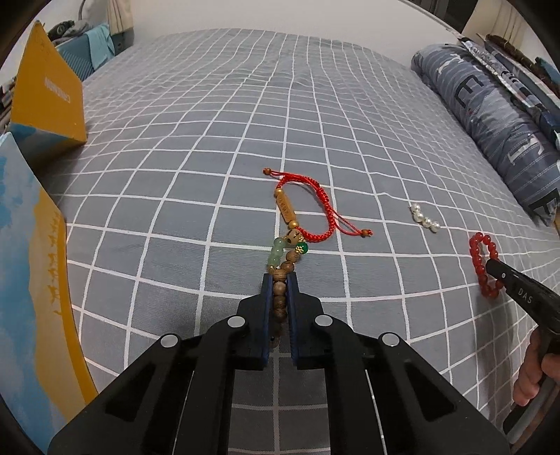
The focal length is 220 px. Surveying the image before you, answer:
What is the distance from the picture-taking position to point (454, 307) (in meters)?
0.143

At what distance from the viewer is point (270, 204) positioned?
18.0 centimetres

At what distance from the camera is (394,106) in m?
0.437

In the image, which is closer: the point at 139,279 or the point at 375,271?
the point at 139,279

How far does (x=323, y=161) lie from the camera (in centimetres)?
23.0

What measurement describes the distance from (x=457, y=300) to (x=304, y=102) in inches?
14.63

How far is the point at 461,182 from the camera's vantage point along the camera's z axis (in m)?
0.277

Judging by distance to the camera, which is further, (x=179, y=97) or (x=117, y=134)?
(x=179, y=97)

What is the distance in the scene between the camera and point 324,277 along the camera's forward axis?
0.486 ft

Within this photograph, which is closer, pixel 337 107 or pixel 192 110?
pixel 192 110

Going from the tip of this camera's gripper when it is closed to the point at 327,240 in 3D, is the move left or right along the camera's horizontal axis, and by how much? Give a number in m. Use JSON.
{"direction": "right", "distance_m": 0.038}

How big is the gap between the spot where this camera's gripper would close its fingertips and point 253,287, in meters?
0.018

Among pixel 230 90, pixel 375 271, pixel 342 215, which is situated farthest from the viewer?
pixel 230 90

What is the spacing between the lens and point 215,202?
0.571 ft

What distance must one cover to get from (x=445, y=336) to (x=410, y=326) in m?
0.048

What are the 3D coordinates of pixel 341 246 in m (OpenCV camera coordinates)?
(0.049, 0.013, 0.164)

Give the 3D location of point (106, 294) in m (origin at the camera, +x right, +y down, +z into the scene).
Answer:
(-0.128, 0.048, 0.116)

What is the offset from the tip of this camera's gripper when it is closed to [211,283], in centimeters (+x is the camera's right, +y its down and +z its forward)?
(-4.5, 0.1, 0.5)

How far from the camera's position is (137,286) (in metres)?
0.125

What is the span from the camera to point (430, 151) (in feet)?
1.060

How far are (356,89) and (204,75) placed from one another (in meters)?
0.383

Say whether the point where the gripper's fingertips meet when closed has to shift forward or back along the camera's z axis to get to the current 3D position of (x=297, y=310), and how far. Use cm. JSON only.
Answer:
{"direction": "back", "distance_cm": 4.7}

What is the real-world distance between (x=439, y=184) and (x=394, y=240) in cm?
17.3

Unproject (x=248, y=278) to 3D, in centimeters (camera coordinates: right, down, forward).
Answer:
(-2.0, 3.2, 14.1)

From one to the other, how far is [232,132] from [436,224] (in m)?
0.262

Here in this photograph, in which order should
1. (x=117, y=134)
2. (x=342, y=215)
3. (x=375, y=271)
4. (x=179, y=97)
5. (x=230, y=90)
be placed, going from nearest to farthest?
(x=375, y=271) < (x=342, y=215) < (x=117, y=134) < (x=179, y=97) < (x=230, y=90)

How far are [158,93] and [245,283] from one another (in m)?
0.428
